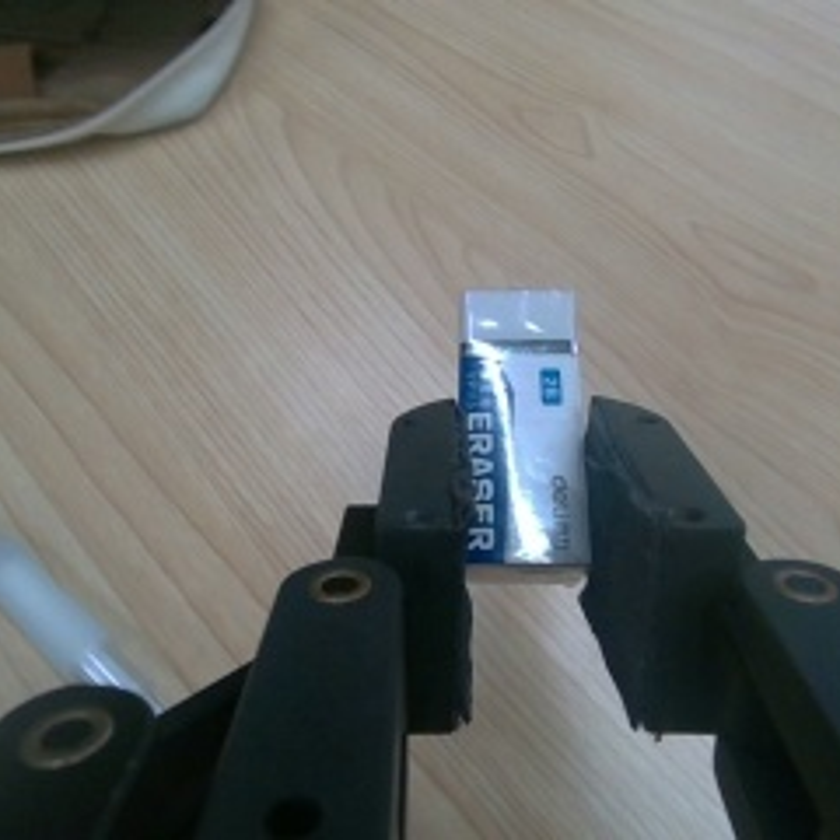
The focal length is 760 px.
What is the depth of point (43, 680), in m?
0.16
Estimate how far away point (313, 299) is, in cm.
20.6
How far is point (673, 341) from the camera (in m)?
0.19
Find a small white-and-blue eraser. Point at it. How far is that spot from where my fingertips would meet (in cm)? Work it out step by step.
Where the fingertips would meet: pixel (517, 463), depth: about 11.2 cm
Small white-and-blue eraser: pixel (519, 435), depth: about 9.3 cm
Ahead = object depth - fingertip depth = 9.3 - 11.2 = -1.9 cm
Right of the fingertips: about -0.1 cm
Down from the fingertips: about -0.4 cm
Total distance = sqrt(ahead^2 + right^2 + down^2) = sqrt((-1.9)^2 + (-0.1)^2 + (-0.4)^2) = 1.9 cm
